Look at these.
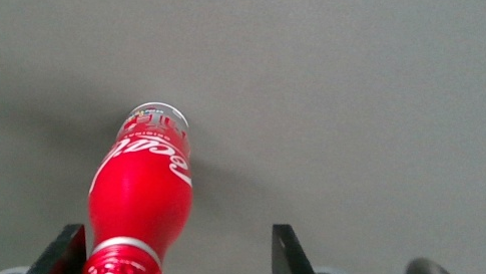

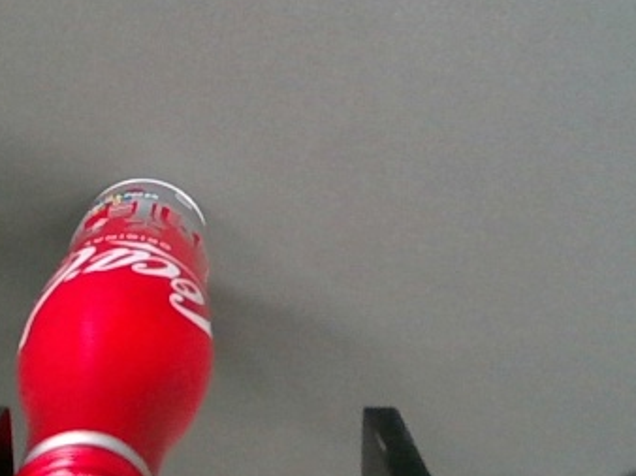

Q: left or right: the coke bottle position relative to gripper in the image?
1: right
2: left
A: 2
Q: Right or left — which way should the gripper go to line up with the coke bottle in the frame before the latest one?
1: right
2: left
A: 2
